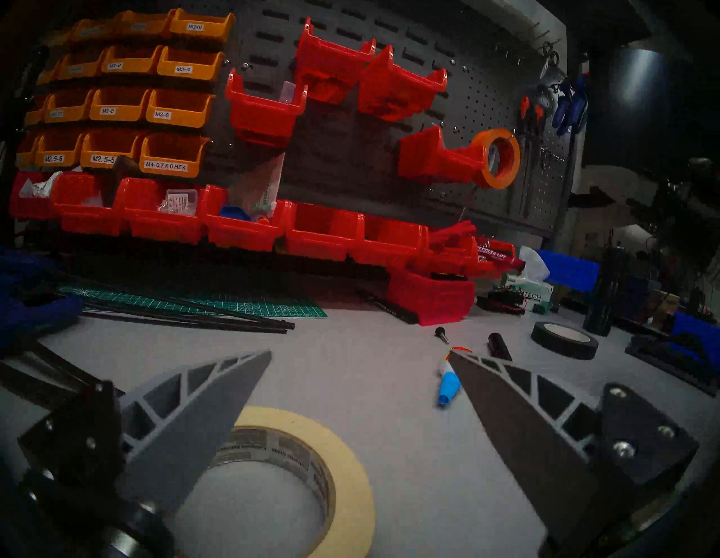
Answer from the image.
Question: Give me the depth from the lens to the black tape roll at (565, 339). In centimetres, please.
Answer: Its depth is about 40.0 cm.

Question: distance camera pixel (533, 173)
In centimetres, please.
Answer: Its depth is about 68.7 cm.

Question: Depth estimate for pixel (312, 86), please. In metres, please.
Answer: Looks like 0.415 m.

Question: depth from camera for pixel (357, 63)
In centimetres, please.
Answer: Roughly 35.4 cm from the viewpoint.

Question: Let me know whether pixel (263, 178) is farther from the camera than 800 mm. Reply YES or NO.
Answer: NO.

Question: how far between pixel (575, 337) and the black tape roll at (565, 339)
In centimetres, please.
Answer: 5.0 cm

